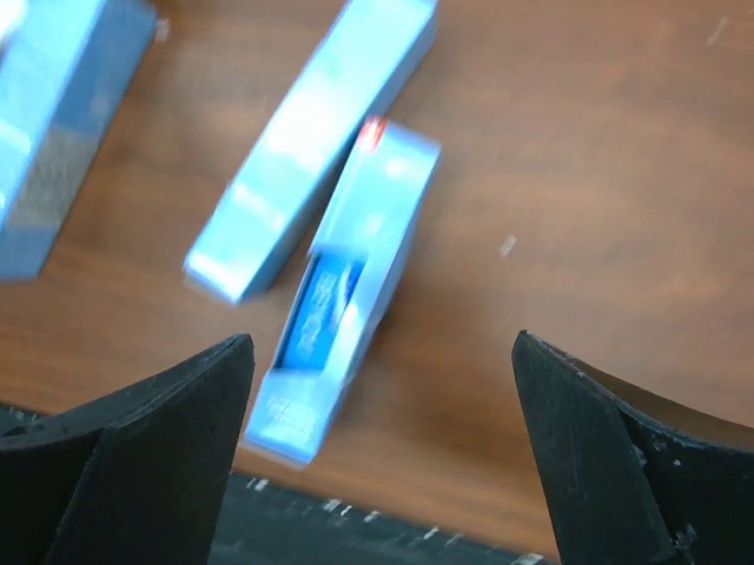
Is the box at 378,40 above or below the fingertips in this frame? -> above
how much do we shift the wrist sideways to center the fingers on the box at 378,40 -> left 0.2 centimeters
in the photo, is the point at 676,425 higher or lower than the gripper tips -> lower
